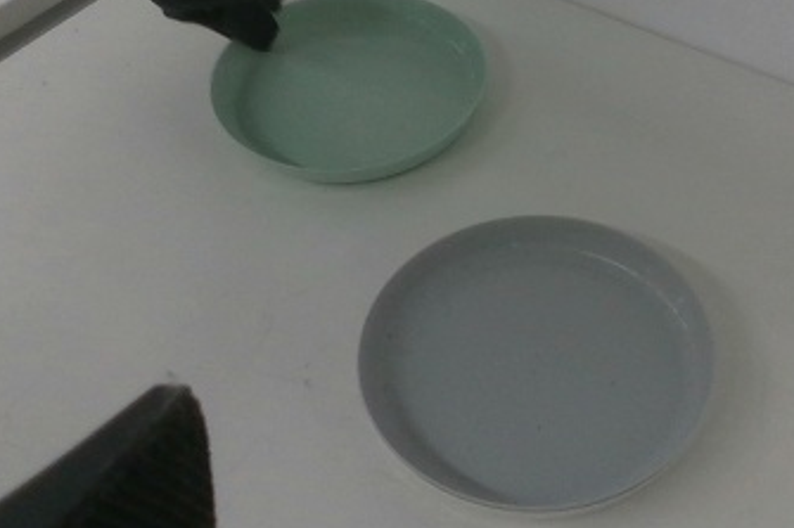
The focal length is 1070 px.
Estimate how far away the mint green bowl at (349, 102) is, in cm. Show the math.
Physical span ≈ 18.1 cm
Edges: (212, 86), (482, 86)
Apparent span = 482 - 212 = 270 px
Depth = focal length × physical span / apparent span = 1070 × 18.1 / 270 = 71.7 cm
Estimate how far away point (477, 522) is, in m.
0.518
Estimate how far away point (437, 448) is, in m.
0.535
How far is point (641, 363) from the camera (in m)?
0.564
